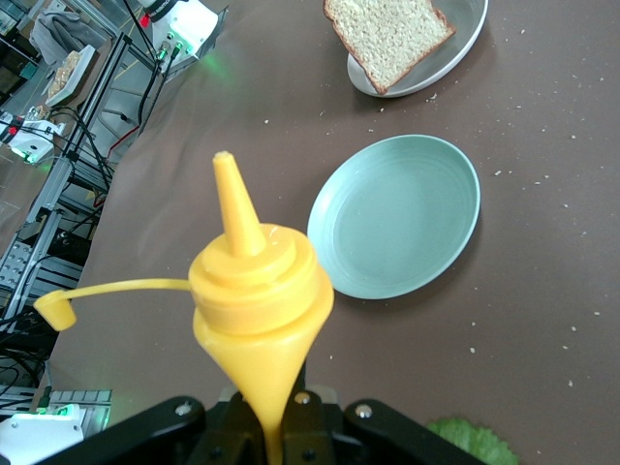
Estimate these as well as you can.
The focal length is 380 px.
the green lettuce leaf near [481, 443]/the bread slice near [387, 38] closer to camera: the green lettuce leaf
